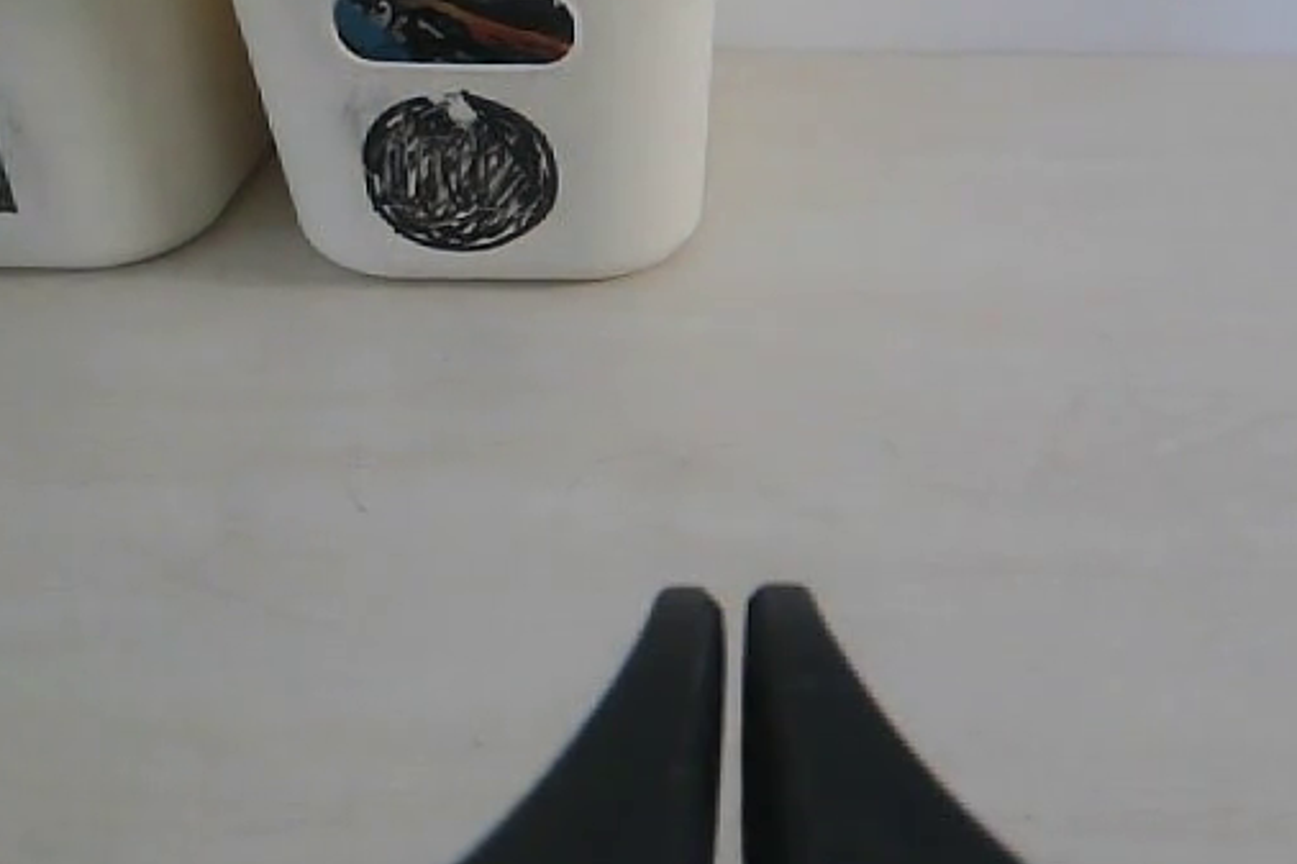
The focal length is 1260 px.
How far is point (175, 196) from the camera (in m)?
0.478
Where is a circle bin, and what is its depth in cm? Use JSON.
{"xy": [475, 60], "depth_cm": 42.8}
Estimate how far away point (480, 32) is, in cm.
42.5
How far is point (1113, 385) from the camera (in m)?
0.438
